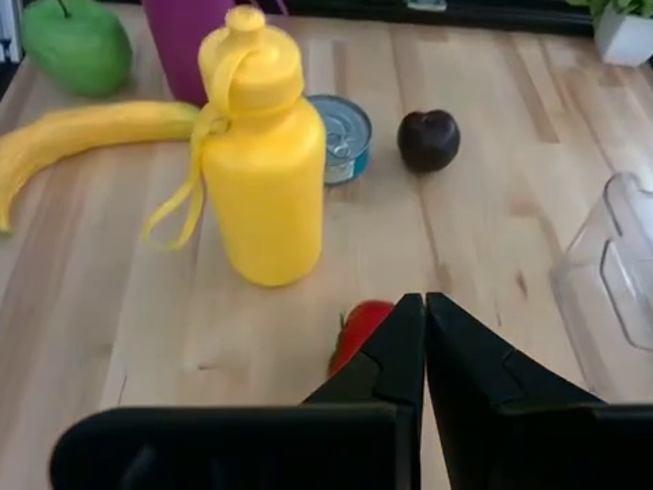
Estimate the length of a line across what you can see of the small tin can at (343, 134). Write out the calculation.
Physical span ≈ 8.0 cm
Edge pixels: (336, 97), (353, 179)
Span in the image = √((353 - 336)² + (179 - 97)²) = 84 px
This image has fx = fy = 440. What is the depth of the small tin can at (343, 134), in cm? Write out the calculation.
Depth = focal length × physical span / span in the image = 440 × 8.0 / 84 = 41.9 cm
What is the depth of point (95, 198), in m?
0.355
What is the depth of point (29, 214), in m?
0.338
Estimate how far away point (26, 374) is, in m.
0.278
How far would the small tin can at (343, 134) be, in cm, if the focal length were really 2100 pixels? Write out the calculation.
Depth = focal length × physical span / span in the image = 2100 × 8.0 / 84 = 200.0 cm
